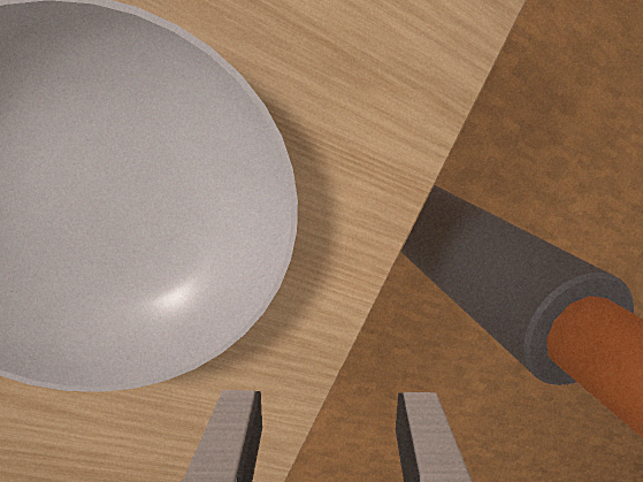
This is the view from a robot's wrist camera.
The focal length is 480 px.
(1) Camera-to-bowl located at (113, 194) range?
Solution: approximately 24.5 centimeters
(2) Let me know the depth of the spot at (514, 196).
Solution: approximately 112.5 centimeters
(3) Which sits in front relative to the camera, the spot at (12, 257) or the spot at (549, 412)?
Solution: the spot at (12, 257)
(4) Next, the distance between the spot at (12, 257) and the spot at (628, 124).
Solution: approximately 128.9 centimeters
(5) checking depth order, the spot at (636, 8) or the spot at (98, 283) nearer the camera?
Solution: the spot at (98, 283)
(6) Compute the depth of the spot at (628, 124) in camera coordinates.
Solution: approximately 113.2 centimeters
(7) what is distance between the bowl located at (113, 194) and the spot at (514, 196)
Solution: approximately 104.7 centimeters
